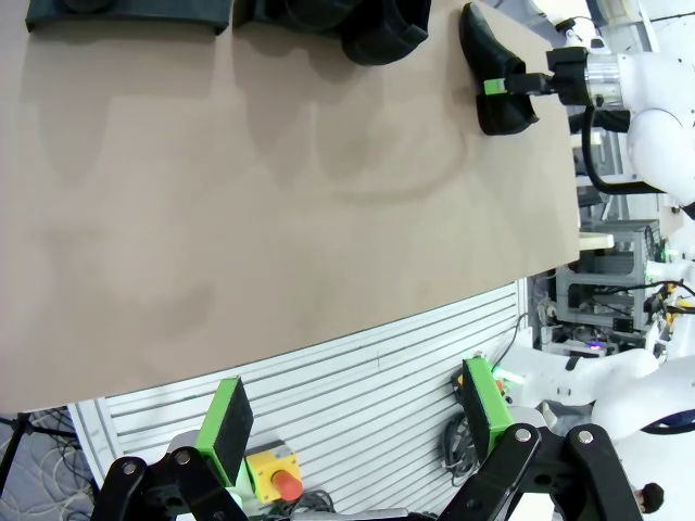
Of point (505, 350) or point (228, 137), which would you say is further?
point (505, 350)

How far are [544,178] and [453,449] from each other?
2.149 feet

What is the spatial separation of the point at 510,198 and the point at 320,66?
0.45 meters

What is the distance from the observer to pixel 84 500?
3.251ft

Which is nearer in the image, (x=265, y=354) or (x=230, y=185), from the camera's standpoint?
(x=230, y=185)

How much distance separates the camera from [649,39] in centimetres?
243.7

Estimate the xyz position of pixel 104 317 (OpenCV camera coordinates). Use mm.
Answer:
(-244, 51, 341)

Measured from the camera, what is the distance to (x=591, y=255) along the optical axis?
8.253 feet

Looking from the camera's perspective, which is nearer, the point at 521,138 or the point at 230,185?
the point at 230,185

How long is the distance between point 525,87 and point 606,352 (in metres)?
2.49

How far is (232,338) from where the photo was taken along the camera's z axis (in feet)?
1.39

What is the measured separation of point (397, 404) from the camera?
0.76 metres

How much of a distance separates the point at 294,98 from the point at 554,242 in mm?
689

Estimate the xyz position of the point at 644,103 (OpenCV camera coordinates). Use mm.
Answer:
(412, -228, 405)

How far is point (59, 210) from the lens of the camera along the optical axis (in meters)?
0.31

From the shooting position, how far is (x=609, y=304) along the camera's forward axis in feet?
8.02

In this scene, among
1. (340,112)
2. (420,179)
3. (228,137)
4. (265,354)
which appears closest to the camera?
(228,137)

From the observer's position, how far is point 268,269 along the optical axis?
446 millimetres

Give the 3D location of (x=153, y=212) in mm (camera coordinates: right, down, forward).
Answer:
(-199, -56, 367)

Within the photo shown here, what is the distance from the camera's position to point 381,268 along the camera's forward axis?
0.54 meters

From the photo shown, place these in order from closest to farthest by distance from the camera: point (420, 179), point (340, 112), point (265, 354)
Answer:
point (265, 354) < point (340, 112) < point (420, 179)

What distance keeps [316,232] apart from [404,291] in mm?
168

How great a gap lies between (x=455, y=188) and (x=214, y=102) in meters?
0.40
